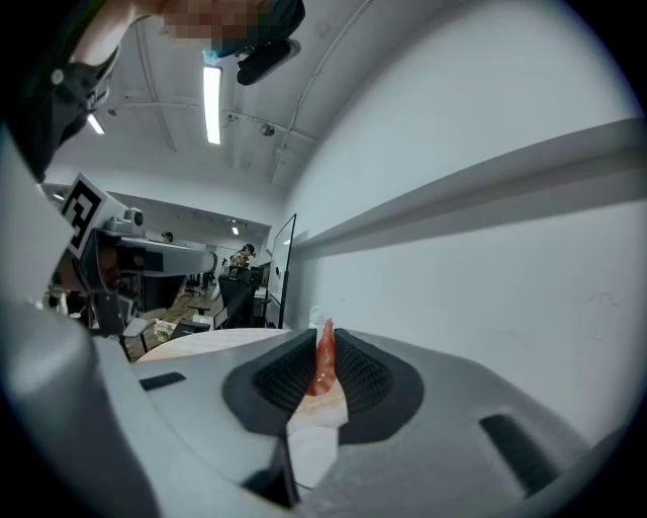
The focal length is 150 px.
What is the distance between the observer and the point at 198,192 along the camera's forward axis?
2634 mm

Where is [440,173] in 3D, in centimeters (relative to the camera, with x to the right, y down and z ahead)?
(40.9, -29.1, 42.6)

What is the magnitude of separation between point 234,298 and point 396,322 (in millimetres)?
1527

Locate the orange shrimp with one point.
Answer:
[324,357]

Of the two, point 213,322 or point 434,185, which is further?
point 213,322

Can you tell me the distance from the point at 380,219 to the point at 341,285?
57.3cm

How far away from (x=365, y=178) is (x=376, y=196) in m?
0.19

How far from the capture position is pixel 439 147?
1.401 ft

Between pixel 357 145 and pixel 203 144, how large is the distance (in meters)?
3.54

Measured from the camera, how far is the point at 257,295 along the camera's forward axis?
8.204 feet

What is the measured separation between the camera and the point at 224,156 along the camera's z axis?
289.0 cm

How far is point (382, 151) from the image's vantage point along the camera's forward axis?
28.41 inches

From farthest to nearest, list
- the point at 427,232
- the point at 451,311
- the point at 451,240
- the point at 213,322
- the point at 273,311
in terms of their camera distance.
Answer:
the point at 273,311, the point at 213,322, the point at 427,232, the point at 451,240, the point at 451,311

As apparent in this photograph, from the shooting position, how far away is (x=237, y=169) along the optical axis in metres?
3.02

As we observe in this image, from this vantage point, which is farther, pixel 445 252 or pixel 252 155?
pixel 252 155

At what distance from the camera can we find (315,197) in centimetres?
153.9

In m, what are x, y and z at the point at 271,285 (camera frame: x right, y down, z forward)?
(-0.774, 0.441, 2.110)

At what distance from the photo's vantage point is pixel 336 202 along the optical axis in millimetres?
1108
